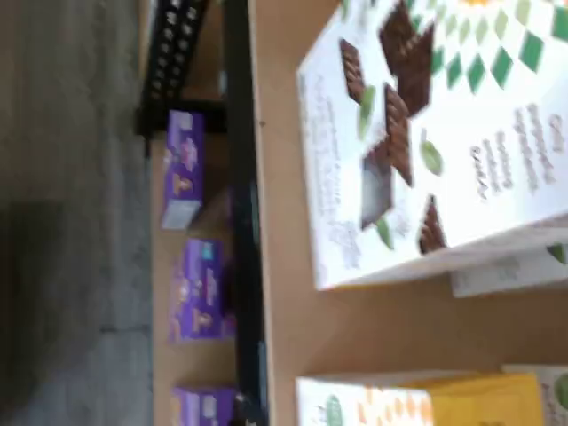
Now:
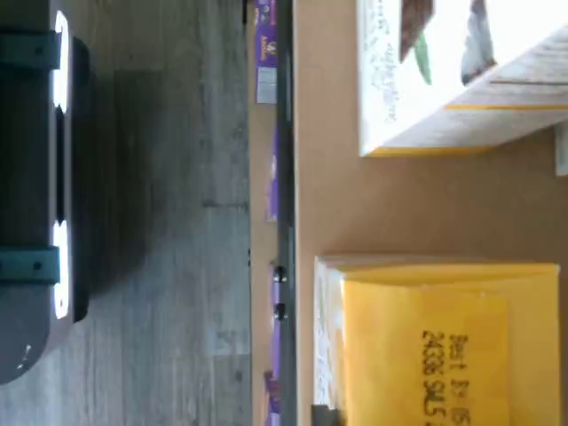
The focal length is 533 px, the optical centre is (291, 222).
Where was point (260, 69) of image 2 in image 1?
[172, 201]
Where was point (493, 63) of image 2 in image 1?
[445, 247]
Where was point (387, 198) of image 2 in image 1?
[339, 322]
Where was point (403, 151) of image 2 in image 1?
[352, 287]
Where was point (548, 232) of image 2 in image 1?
[453, 342]
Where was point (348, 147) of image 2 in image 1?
[308, 284]
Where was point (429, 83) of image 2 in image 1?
[392, 250]
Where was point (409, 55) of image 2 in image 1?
[370, 228]
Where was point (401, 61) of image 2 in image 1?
[362, 230]
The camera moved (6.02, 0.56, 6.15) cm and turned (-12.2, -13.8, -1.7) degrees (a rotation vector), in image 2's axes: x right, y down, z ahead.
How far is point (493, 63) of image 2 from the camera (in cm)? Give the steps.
In image 1: (445, 247)
Lens distortion: small
Corrected for the turn = (445, 247) rotated by (12.2, 13.8, 1.7) degrees = (602, 136)
Parallax in x = 602 − 493 = 109 px
Pixels from centre = 602 − 291 = 311 px
Depth = (focal length × move right − pixels from centre × move ahead) / parallax = (533 × 6.02 − 311 × 6.15) / 109 = (3208.66 − 1912.65) / 109 = 1296.01 / 109 = 11.9 cm
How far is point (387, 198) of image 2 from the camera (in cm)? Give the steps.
In image 1: (339, 322)
Lens distortion: small
Corrected for the turn = (339, 322) rotated by (12.2, 13.8, 1.7) degrees = (471, 212)
Parallax in x = 471 − 387 = 84 px
Pixels from centre = 471 − 291 = 180 px
Depth = (focal length × move right − pixels from centre × move ahead) / parallax = (533 × 6.02 − 180 × 6.15) / 84 = (3208.66 − 1107) / 84 = 2101.66 / 84 = 25.0 cm
